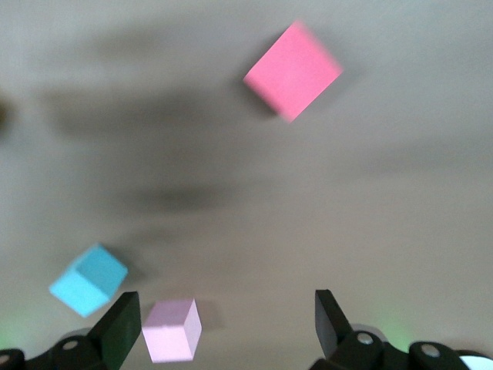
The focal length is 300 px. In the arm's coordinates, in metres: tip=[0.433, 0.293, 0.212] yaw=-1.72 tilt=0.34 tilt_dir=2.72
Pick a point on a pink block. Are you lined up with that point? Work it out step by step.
Pink block: pixel (296, 68)
Going straight down, the gripper lands at: (253, 160)
Error right in the picture: about 0.042 m
Error up in the picture: about 0.105 m
Picture right, in the arm's axes = (cos(yaw), sin(yaw)) = (cos(-1.72), sin(-1.72)) = (-0.149, -0.989)
Picture up, in the arm's axes = (-sin(yaw), cos(yaw)) = (0.989, -0.149)
Move = error right * picture right + error up * picture up = 0.042 * (-0.149, -0.989) + 0.105 * (0.989, -0.149) = (0.098, -0.057) m
Goal = tip + move = (0.433, 0.293) + (0.098, -0.057) = (0.531, 0.236) m
Distance to move = sqrt(0.098^2 + (-0.057)^2) = 0.113 m
Lined up (within 0.02 m)? 0.113 >= 0.02, so no
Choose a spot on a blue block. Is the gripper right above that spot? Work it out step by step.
Blue block: pixel (91, 279)
Going straight down, the gripper lands at: (253, 160)
Error right in the picture: about -0.206 m
Error up in the picture: about -0.146 m
Picture right, in the arm's axes = (cos(yaw), sin(yaw)) = (cos(-1.72), sin(-1.72)) = (-0.149, -0.989)
Picture up, in the arm's axes = (-sin(yaw), cos(yaw)) = (0.989, -0.149)
Move = error right * picture right + error up * picture up = -0.206 * (-0.149, -0.989) + (-0.146) * (0.989, -0.149) = (-0.114, 0.225) m
Goal = tip + move = (0.433, 0.293) + (-0.114, 0.225) = (0.319, 0.518) m
Distance to move = sqrt((-0.114)^2 + 0.225^2) = 0.252 m
Lined up (within 0.02 m)? 0.252 >= 0.02, so no
